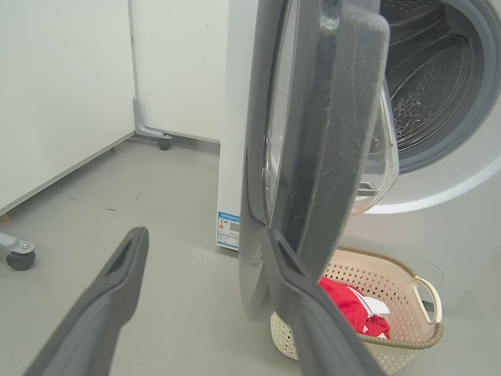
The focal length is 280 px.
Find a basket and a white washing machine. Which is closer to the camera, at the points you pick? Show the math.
Basket: at (363, 269), depth ≈ 58.6 cm
White washing machine: at (484, 73), depth ≈ 40.5 cm
Comparison: 40.5 < 58.6
Closer to the camera: white washing machine
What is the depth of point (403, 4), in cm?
41.8
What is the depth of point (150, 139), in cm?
135.1
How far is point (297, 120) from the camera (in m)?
0.12
